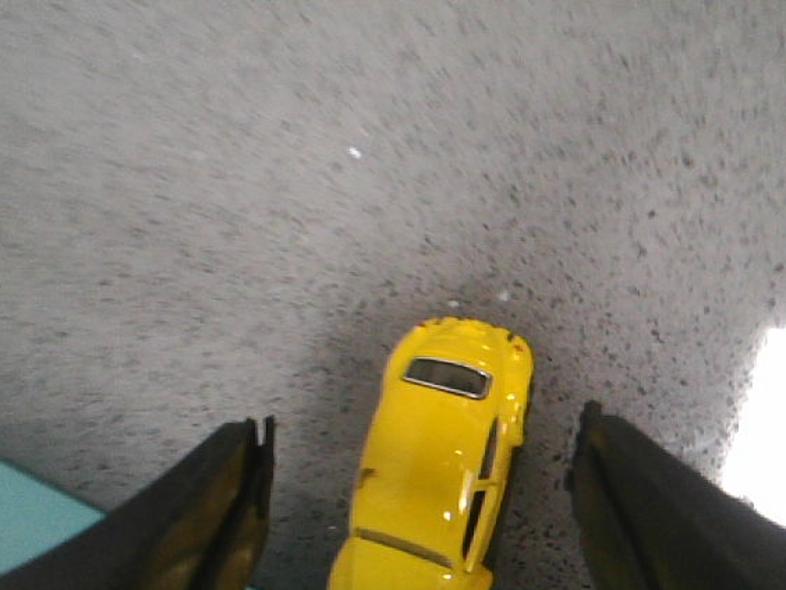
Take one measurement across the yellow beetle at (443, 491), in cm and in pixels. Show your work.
True size ~ 4.1 cm
Endpoints: (358, 469), (500, 506)
Size in the image = sqrt((500 - 358)**2 + (506 - 469)**2) = 147 px
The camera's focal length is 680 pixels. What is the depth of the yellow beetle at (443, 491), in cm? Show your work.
Distance = focal length * true size / size in the image = 680 * 4.1 / 147 = 19.0 cm
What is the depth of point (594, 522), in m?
0.105
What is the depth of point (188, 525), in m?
0.084
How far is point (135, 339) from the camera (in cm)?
27.7
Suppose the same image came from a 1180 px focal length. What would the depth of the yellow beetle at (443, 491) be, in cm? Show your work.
Distance = focal length * true size / size in the image = 1180 * 4.1 / 147 = 32.9 cm
